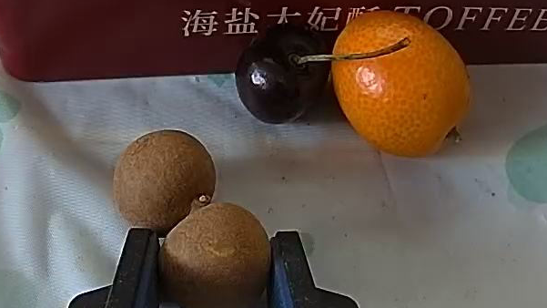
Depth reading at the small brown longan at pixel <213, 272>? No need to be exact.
~107 mm
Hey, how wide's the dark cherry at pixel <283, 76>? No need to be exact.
~24 mm
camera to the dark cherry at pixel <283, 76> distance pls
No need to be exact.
~141 mm
